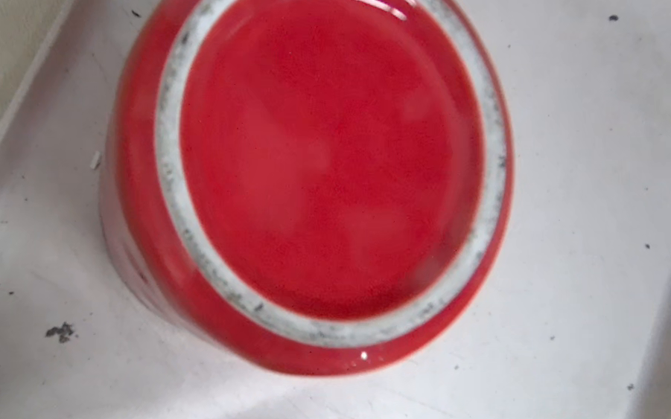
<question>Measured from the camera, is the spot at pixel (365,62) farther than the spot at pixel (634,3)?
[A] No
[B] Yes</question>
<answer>A</answer>
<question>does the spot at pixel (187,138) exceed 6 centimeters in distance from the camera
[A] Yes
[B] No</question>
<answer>A</answer>
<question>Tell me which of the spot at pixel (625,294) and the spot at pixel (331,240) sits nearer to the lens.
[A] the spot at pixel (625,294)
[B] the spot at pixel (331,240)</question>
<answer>B</answer>
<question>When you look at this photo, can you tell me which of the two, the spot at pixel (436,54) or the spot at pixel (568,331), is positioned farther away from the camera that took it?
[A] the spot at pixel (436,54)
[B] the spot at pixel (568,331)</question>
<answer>B</answer>
